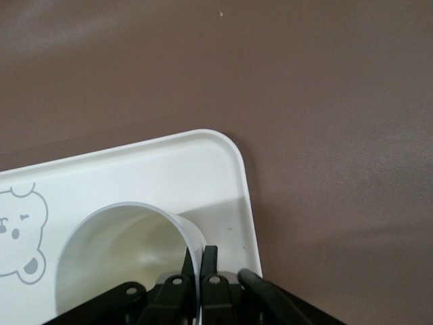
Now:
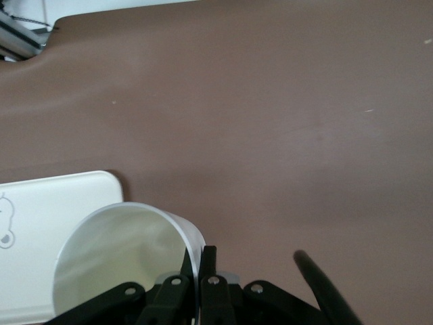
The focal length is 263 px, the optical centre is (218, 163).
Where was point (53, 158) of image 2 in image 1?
[116, 119]
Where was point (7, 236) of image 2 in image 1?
[34, 262]
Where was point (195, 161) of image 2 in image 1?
[398, 100]
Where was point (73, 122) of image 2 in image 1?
[151, 55]
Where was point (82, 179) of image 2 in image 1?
[166, 151]
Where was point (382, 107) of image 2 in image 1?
out of view
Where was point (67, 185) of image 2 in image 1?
[140, 163]
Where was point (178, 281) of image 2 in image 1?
on the gripper
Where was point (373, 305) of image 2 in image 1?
out of view
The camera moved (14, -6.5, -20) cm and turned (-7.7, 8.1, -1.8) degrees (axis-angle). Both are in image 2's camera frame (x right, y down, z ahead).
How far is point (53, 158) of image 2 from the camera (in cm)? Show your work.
Same point in image 1: (116, 119)
Lens distortion: small
Without the rotation = (116, 119) rotated by (7.7, -8.1, 1.8) degrees = (68, 73)
Parallax in y = 73 − 158 = -85 px
Pixels from centre = 73 − 163 = -90 px
Depth = (focal length × move down − pixels from centre × move ahead) ÷ parallax = (263 × (-6.5) − (-90) × (-20)) ÷ (-85) = (-1709.5 − 1800) ÷ (-85) = -3509.5 ÷ (-85) = 41.3 cm
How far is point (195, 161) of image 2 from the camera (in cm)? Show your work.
Same point in image 1: (398, 100)
Lens distortion: small
Without the rotation = (398, 100) rotated by (7.7, -8.1, 1.8) degrees = (356, 73)
Parallax in x = 356 − 195 = 161 px
Pixels from centre = 356 − 218 = 138 px
Depth = (focal length × move right − pixels from centre × move ahead) ÷ parallax = (263 × 14 − 138 × (-20)) ÷ 161 = (3682 − (-2760)) ÷ 161 = 6442 ÷ 161 = 40.0 cm
